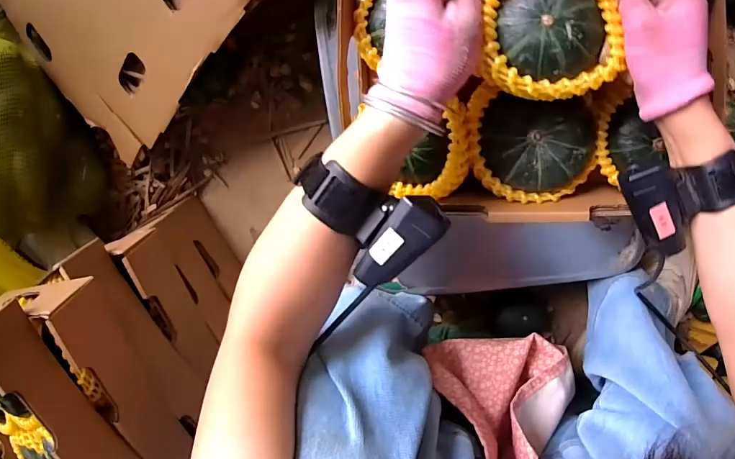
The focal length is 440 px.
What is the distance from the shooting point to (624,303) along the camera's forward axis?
1.180ft

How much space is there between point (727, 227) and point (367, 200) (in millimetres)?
239

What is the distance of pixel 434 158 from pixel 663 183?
0.573 ft

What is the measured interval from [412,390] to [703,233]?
0.231 metres

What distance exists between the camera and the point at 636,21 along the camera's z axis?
0.661 feet

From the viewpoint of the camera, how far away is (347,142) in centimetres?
27.0

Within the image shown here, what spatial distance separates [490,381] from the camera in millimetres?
398

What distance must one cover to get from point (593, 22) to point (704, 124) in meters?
0.096

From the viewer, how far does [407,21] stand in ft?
0.793

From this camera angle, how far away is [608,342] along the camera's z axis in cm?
37.3

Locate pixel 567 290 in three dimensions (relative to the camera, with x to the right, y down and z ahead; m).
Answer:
(0.264, 0.085, 0.545)

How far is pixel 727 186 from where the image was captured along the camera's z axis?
0.208 meters

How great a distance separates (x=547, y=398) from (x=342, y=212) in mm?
270

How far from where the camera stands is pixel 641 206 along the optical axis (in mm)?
244

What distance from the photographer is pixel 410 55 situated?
0.798ft

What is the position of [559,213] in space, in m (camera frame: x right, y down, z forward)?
(0.152, -0.012, 0.327)

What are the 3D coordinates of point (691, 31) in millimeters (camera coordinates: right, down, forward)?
(191, -122, 194)
